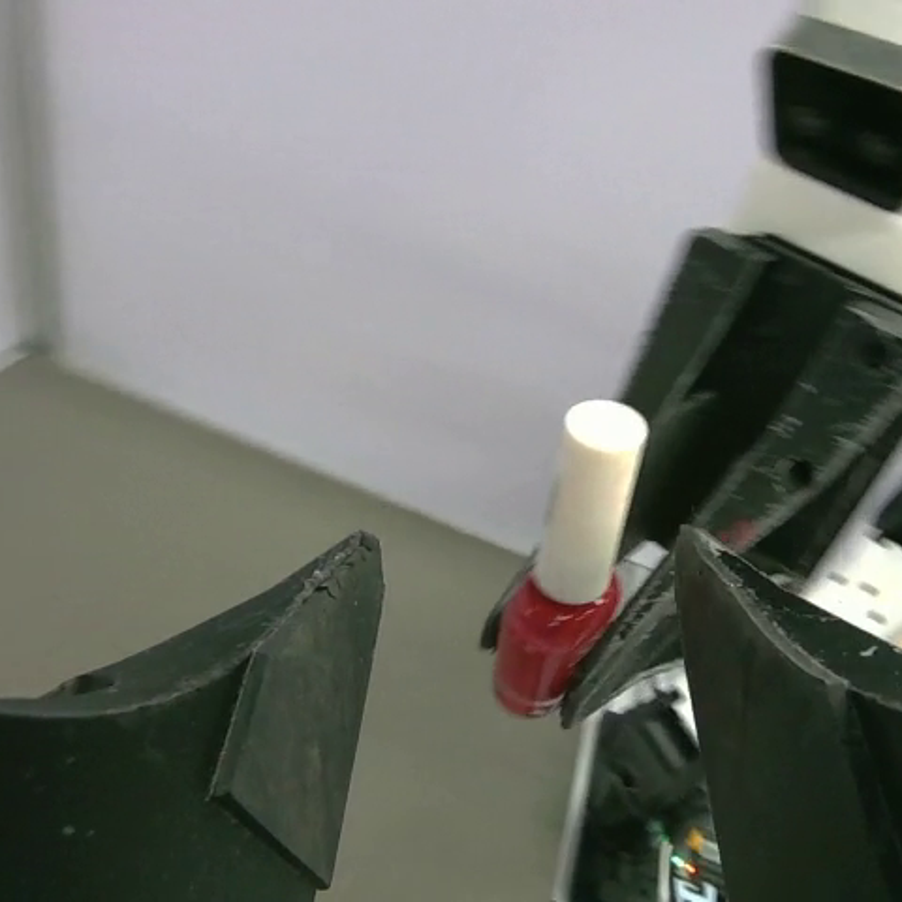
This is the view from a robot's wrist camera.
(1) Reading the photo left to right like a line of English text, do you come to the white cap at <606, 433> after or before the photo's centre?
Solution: after
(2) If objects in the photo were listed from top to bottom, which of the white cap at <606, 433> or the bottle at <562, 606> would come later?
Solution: the bottle
